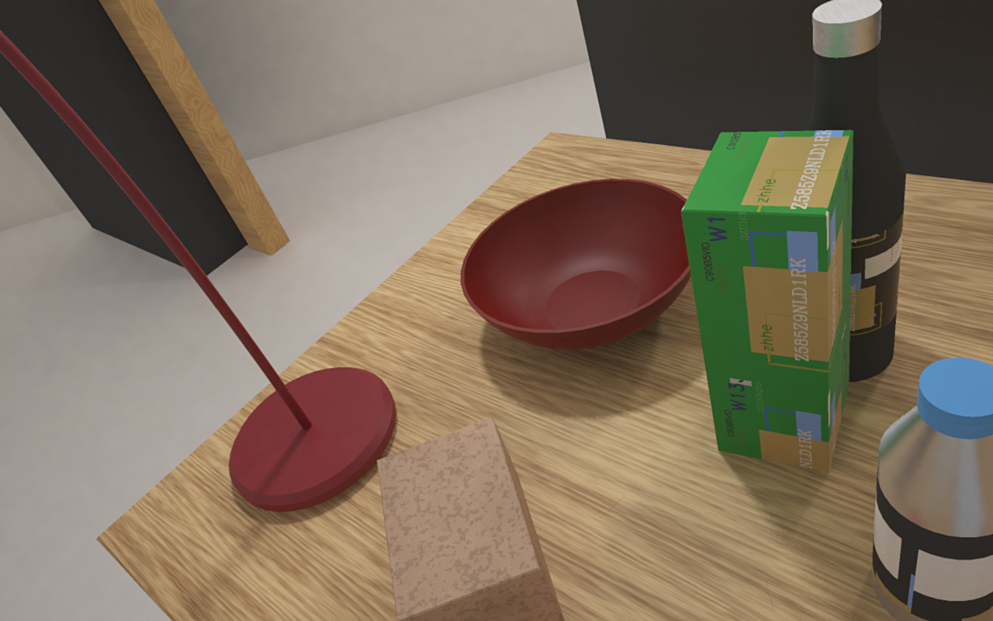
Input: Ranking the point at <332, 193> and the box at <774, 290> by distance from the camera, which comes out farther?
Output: the point at <332, 193>
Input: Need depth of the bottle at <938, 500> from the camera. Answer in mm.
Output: 293 millimeters
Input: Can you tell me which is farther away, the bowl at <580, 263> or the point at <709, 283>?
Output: the bowl at <580, 263>
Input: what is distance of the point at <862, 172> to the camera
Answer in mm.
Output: 386 millimeters
